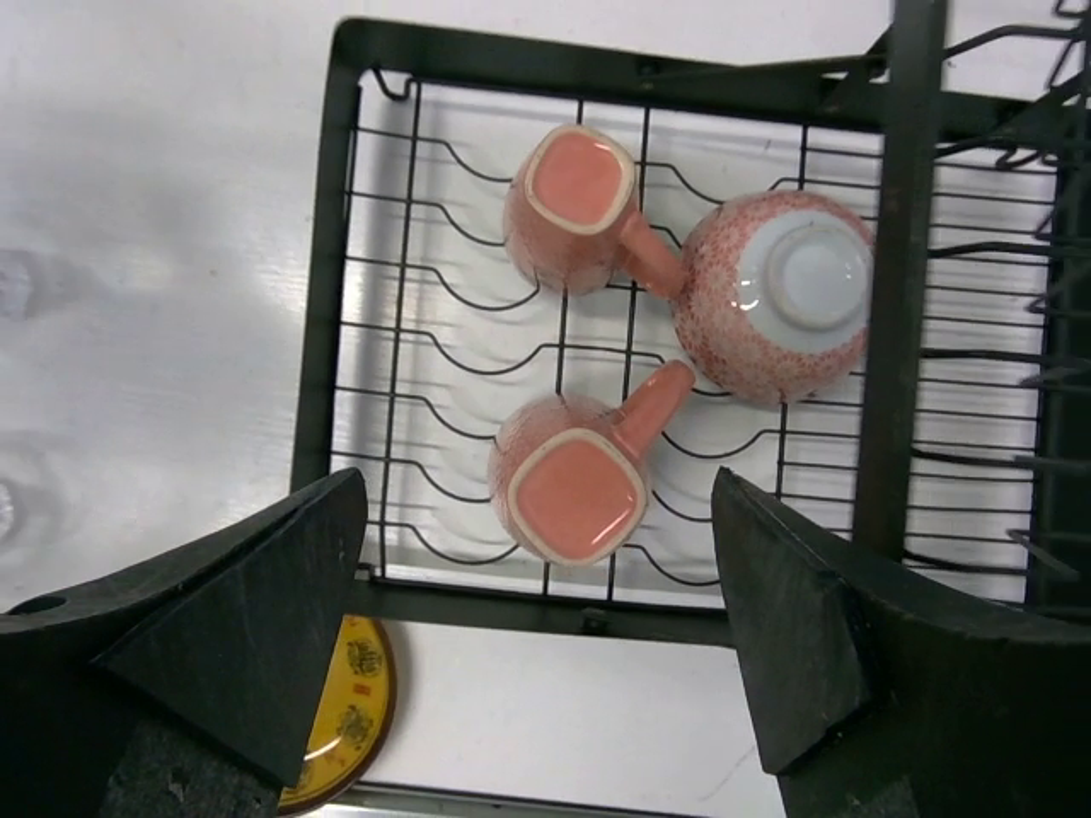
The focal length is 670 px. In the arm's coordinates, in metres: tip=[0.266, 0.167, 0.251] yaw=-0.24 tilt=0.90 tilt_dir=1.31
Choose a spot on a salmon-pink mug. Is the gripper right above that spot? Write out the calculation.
Salmon-pink mug: at (577, 229)
Going straight down, the gripper lands at: (543, 458)
Gap right in the image ≈ 0.015 m
Gap up in the image ≈ 0.094 m
Image right, in the arm's axes = (cos(yaw), sin(yaw)) = (cos(-0.24), sin(-0.24)) = (0.971, -0.238)
Image up, in the arm's axes = (-sin(yaw), cos(yaw)) = (0.238, 0.971)
Move = gap right × image right + gap up × image up = 0.015 × (0.971, -0.238) + 0.094 × (0.238, 0.971) = (0.037, 0.088) m
Target = tip + move = (0.266, 0.167) + (0.037, 0.088) = (0.303, 0.255) m
Distance to move = √(0.037² + 0.088²) = 0.095 m
Lined up (within 0.02 m)? 0.095 ≥ 0.02, so no
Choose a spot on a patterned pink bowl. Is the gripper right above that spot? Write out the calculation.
Patterned pink bowl: at (771, 307)
Going straight down, the gripper lands at: (543, 458)
Gap right in the image ≈ 0.109 m
Gap up in the image ≈ 0.069 m
Image right, in the arm's axes = (cos(yaw), sin(yaw)) = (cos(-0.24), sin(-0.24)) = (0.971, -0.238)
Image up, in the arm's axes = (-sin(yaw), cos(yaw)) = (0.238, 0.971)
Move = gap right × image right + gap up × image up = 0.109 × (0.971, -0.238) + 0.069 × (0.238, 0.971) = (0.122, 0.041) m
Target = tip + move = (0.266, 0.167) + (0.122, 0.041) = (0.388, 0.208) m
Distance to move = √(0.122² + 0.041²) = 0.129 m
Lined up (within 0.02 m)? 0.129 ≥ 0.02, so no
